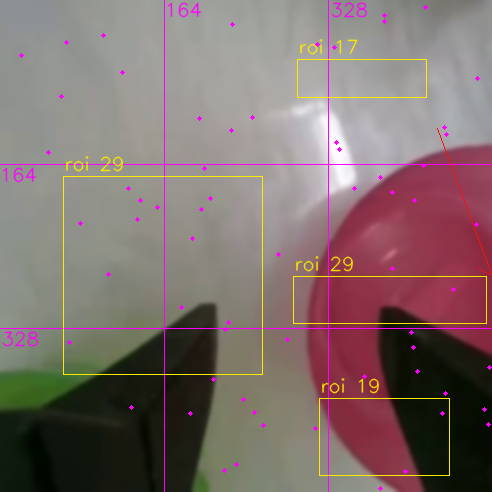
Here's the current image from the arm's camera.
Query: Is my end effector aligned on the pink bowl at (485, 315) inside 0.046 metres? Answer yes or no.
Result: No
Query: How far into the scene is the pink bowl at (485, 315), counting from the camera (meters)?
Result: ~0.199 metres
